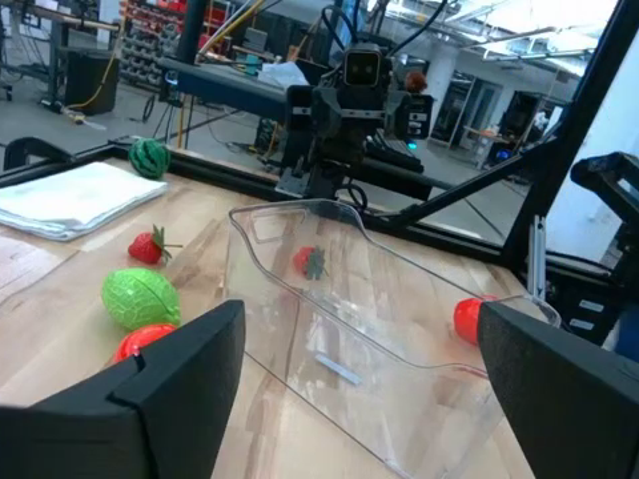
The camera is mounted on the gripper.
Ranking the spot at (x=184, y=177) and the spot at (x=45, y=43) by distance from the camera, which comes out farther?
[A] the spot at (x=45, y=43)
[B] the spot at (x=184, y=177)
[A] the spot at (x=45, y=43)
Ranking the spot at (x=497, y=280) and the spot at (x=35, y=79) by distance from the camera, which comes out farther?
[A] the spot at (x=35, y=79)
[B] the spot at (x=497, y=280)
[A] the spot at (x=35, y=79)
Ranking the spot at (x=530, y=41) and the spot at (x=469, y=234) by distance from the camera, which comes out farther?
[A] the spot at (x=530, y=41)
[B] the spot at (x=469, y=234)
[A] the spot at (x=530, y=41)
